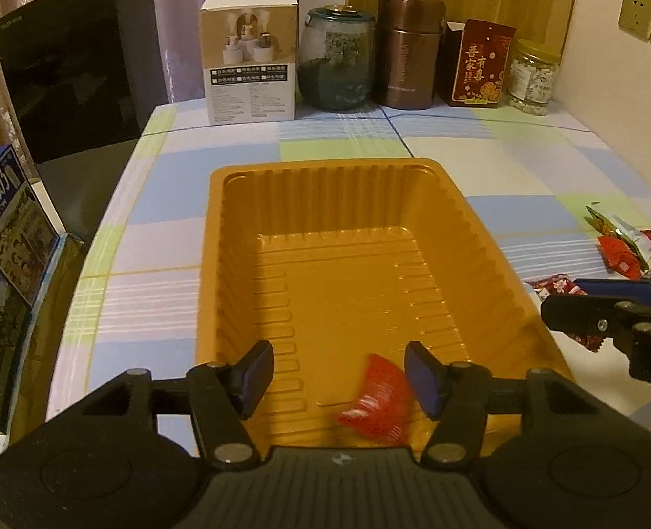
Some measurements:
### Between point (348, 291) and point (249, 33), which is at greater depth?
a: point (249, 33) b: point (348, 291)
a

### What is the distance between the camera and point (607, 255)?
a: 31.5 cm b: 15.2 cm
a

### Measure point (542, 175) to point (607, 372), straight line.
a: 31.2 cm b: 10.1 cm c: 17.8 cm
a

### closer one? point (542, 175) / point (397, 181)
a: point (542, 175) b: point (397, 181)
b

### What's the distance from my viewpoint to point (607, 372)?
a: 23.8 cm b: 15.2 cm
a

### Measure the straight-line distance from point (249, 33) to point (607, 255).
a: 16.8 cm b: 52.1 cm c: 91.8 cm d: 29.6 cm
b

